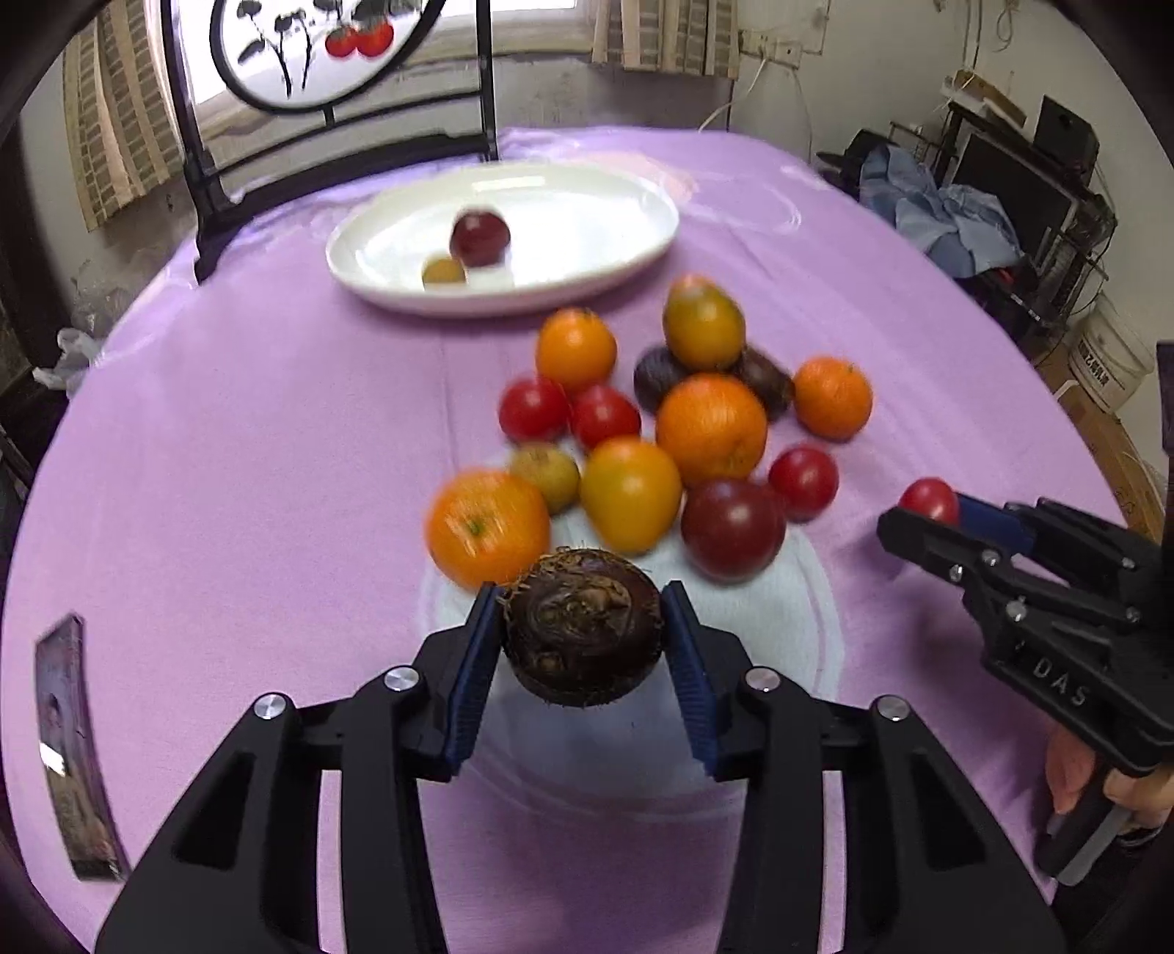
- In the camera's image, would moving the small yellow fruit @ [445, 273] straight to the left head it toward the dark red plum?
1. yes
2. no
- 2
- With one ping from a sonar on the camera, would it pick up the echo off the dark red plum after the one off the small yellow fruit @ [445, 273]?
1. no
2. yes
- 1
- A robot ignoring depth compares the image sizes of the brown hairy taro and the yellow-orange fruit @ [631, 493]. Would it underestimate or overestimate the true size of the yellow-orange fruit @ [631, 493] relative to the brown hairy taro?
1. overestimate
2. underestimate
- 2
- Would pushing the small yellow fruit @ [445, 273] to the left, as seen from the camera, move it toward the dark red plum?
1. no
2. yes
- 1
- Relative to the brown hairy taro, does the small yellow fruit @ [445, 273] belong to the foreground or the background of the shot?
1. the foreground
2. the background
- 2
